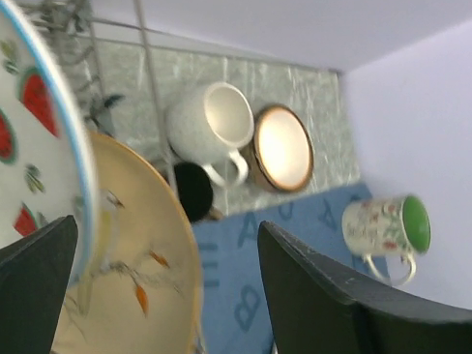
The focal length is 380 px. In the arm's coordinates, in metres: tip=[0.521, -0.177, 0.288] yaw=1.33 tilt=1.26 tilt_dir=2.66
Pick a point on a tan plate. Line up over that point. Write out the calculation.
Tan plate: at (125, 338)
Going straight down, the gripper lands at: (98, 245)
Gap right in the image ≈ 0.053 m
Gap up in the image ≈ -0.054 m
Image right, in the arm's axes = (cos(yaw), sin(yaw)) = (cos(1.33), sin(1.33)) = (0.238, 0.971)
Image up, in the arm's axes = (-sin(yaw), cos(yaw)) = (-0.971, 0.238)
Move = gap right × image right + gap up × image up = 0.053 × (0.238, 0.971) + (-0.054) × (-0.971, 0.238) = (0.065, 0.039) m
Target = tip + move = (0.521, -0.177) + (0.065, 0.039) = (0.586, -0.138) m
Distance to move = √(0.065² + 0.039²) = 0.076 m
Lined up already (within 0.02 m)? 0.076 ≥ 0.02, so no
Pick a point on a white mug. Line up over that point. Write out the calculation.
White mug: at (199, 141)
Going straight down, the gripper lands at: (98, 245)
Gap right in the image ≈ 0.171 m
Gap up in the image ≈ 0.147 m
Image right, in the arm's axes = (cos(yaw), sin(yaw)) = (cos(1.33), sin(1.33)) = (0.238, 0.971)
Image up, in the arm's axes = (-sin(yaw), cos(yaw)) = (-0.971, 0.238)
Move = gap right × image right + gap up × image up = 0.171 × (0.238, 0.971) + 0.147 × (-0.971, 0.238) = (-0.102, 0.201) m
Target = tip + move = (0.521, -0.177) + (-0.102, 0.201) = (0.419, 0.024) m
Distance to move = √((-0.102)² + 0.201²) = 0.225 m
Lined up already (within 0.02 m)? 0.225 ≥ 0.02, so no
